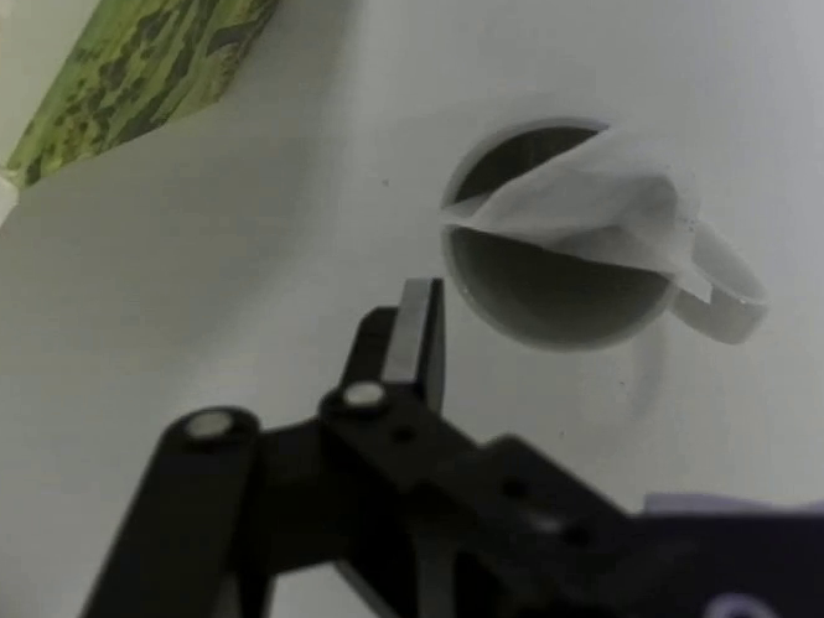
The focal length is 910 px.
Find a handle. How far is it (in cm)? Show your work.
Position in the image: (729, 316)
Edges: (690, 327), (741, 258)
Span in the image = √((741 - 690)² + (327 - 258)²) = 86 px
Actual span ≈ 3.6 cm
Depth = focal length · actual span / span in the image = 910 · 3.6 / 86 = 38.1 cm
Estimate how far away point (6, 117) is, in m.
0.237
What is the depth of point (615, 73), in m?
0.342
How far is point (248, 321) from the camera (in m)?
0.399
